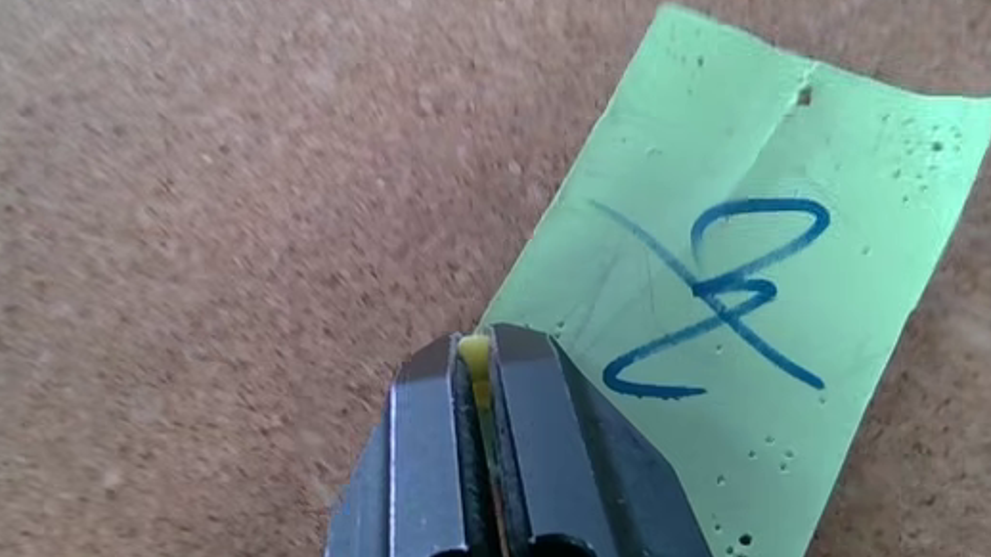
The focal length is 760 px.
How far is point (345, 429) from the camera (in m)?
0.122
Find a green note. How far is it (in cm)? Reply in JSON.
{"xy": [731, 253], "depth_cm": 11.6}
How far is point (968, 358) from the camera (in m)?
0.111
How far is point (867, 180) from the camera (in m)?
0.119
